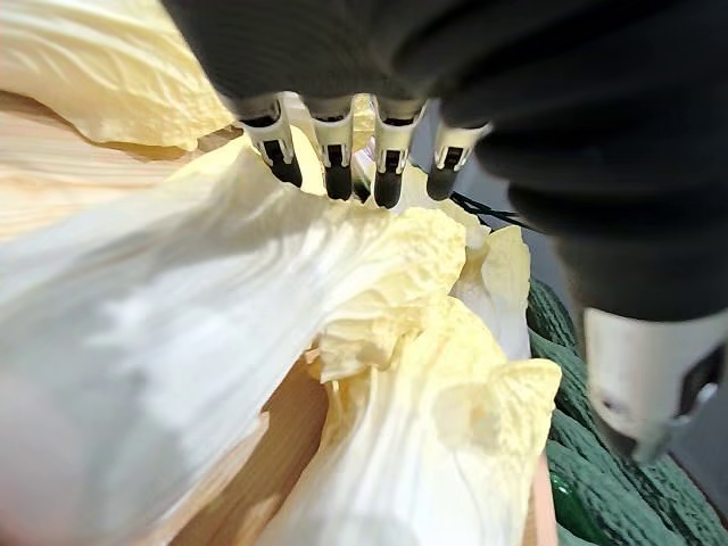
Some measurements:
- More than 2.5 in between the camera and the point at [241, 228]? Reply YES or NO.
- YES
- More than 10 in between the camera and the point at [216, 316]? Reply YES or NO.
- NO
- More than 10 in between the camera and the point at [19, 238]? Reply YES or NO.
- NO
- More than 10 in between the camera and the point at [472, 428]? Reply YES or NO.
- NO
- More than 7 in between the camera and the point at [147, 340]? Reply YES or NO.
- NO
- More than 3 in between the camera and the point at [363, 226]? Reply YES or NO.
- YES
